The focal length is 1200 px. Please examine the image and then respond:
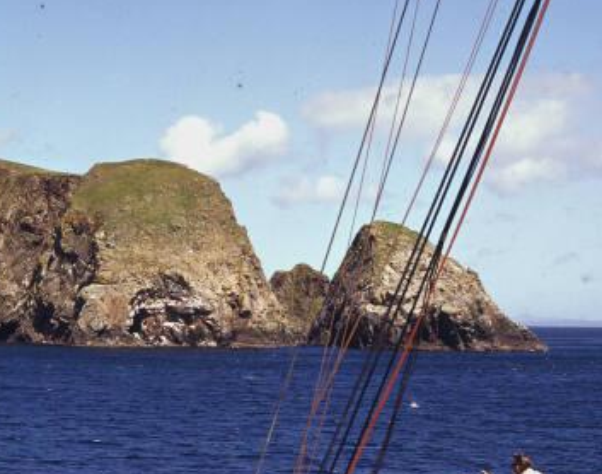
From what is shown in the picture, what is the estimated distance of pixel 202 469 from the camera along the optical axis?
164 feet

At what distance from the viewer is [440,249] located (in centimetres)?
879

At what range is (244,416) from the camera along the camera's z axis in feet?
249

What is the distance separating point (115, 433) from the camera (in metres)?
64.1

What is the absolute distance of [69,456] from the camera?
5391cm

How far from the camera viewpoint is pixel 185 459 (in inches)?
2110

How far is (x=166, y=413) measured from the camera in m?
77.0

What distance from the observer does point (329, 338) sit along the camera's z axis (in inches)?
393

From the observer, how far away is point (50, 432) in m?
63.7
